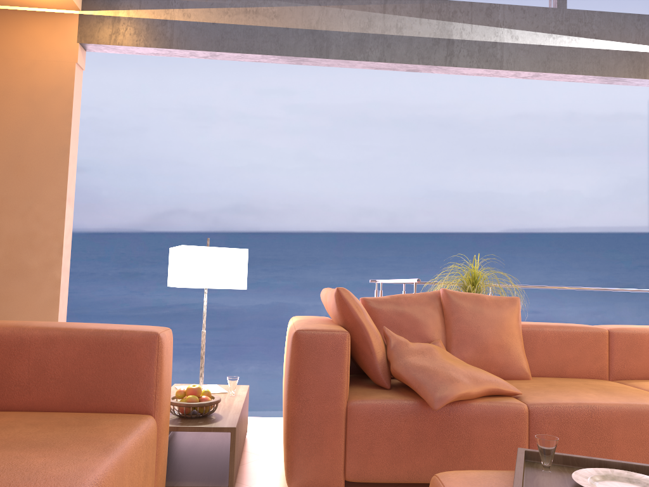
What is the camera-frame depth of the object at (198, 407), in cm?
240.7
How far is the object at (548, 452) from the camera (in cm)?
154.3
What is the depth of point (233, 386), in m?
2.81
